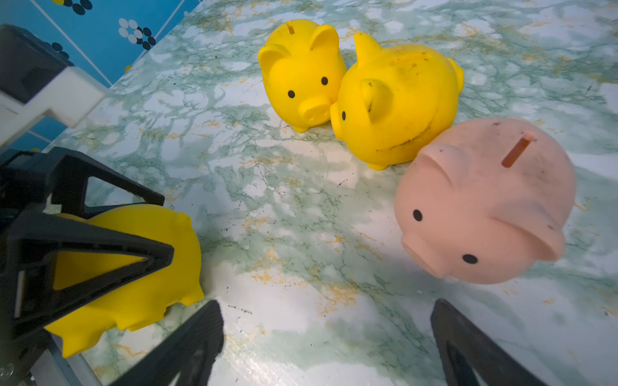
Question: Tell me whether the jaws would still fall short of the yellow banks at (301, 73) once pushed 40 centimeters along their axis. True or false?
Answer: False

Question: 10 centimeters forward along the gripper axis — would that still leave it short of the pink bank at (485, 200)? True or false?
Answer: False

Question: the move, not forward, that aims the claw at the yellow banks at (301, 73)?
Answer: 2.2 centimeters to the left / 8.8 centimeters up

Question: Give me the in-plane correction for aiming the gripper at the pink bank at (485, 200).
Answer: 9.1 centimeters to the right / 2.8 centimeters up

